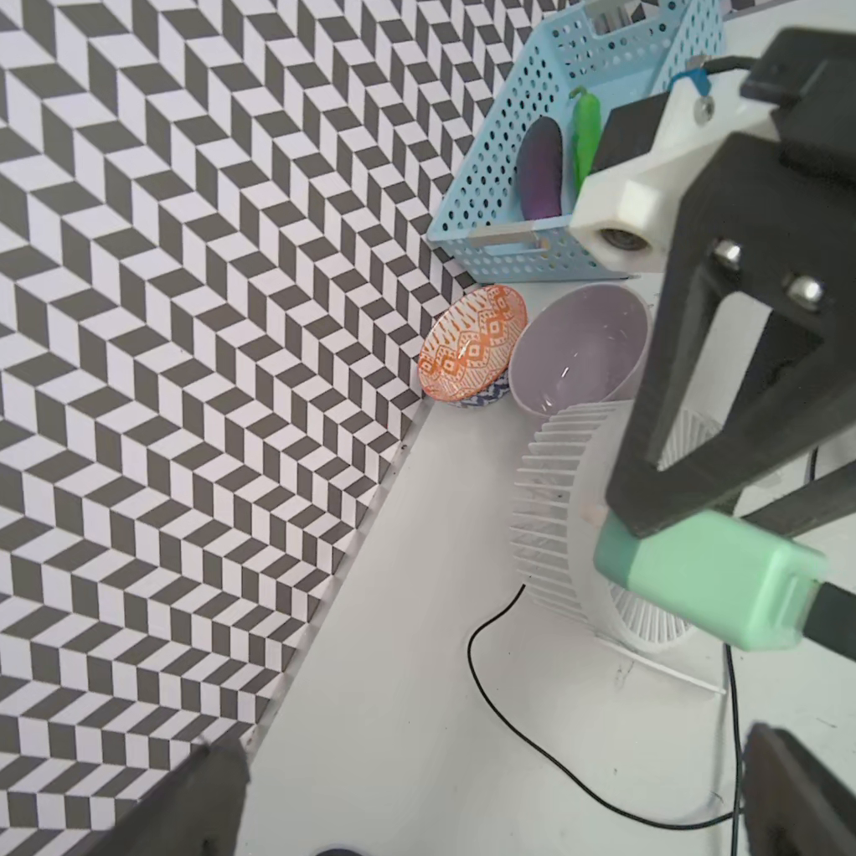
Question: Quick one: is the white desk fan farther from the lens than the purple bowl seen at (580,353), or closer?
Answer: closer

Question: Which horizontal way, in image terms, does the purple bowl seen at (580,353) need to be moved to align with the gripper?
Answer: left

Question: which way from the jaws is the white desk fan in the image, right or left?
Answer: right

